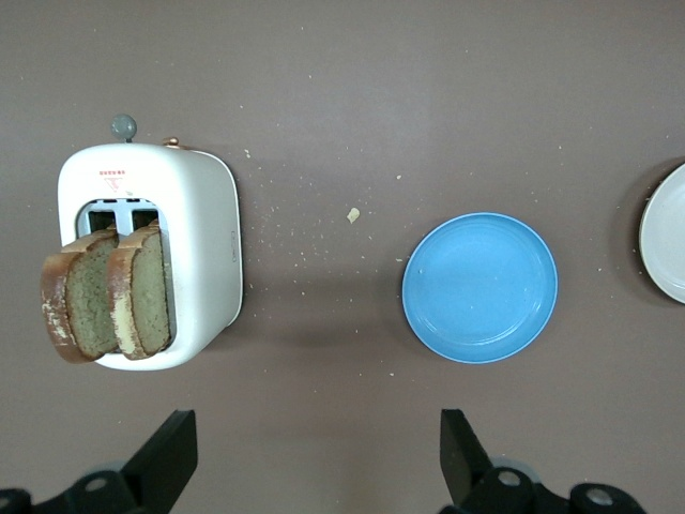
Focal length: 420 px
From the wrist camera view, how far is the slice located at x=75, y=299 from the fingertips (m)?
0.269 meters.

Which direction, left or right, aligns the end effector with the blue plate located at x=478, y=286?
Right.

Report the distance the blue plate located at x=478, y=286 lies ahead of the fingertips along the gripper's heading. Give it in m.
0.382 meters.

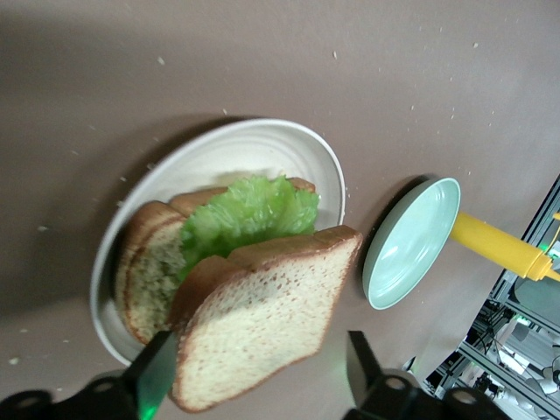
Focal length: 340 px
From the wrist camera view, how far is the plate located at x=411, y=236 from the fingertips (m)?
0.371 meters.

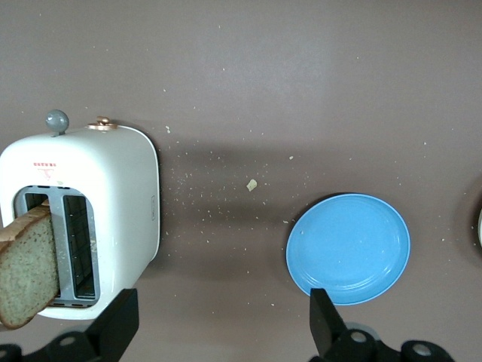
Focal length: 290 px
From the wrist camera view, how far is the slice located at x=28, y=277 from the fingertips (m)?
0.249 meters.

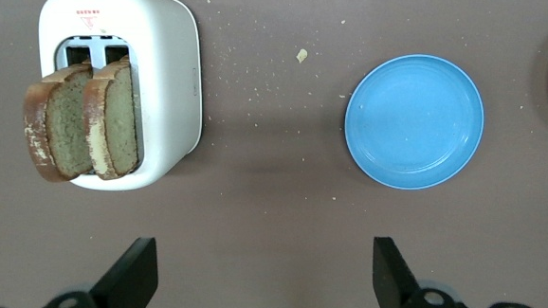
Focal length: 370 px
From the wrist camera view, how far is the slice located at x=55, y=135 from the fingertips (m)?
0.261 meters.

